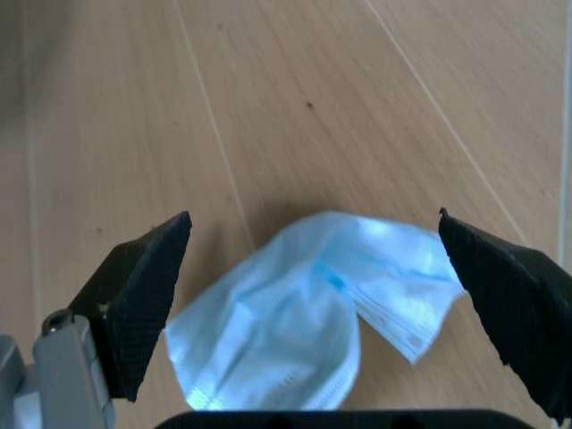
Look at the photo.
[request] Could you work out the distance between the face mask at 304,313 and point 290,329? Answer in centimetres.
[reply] 1.0 cm
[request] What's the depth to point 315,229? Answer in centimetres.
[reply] 16.7 cm
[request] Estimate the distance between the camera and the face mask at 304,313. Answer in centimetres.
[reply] 16.0 cm
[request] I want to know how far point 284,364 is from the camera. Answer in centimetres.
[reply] 15.3 cm
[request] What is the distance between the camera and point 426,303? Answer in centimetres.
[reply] 15.5 cm
